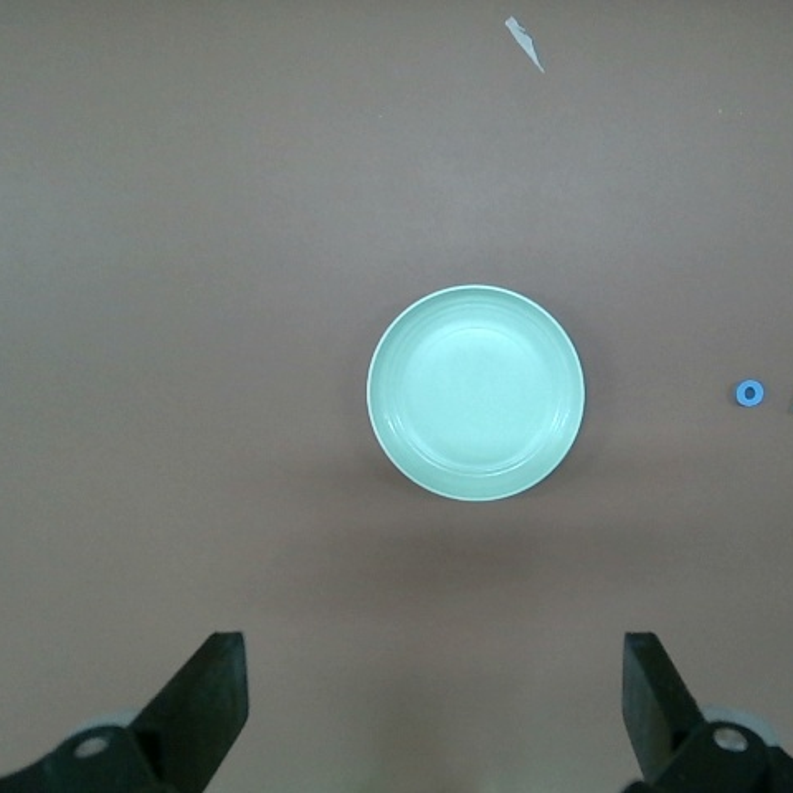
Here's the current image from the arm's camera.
To get the tool pointing straight at the green plate at column 474, row 384, which way do I go and by how much in mm? Reply in plain English.
7 millimetres right and 42 millimetres up to line up with the green plate at column 474, row 384.
Tell me the along-axis distance from the gripper's tips to the green plate at column 474, row 384. Answer in mm. Tell me briefly.
441 millimetres ahead.
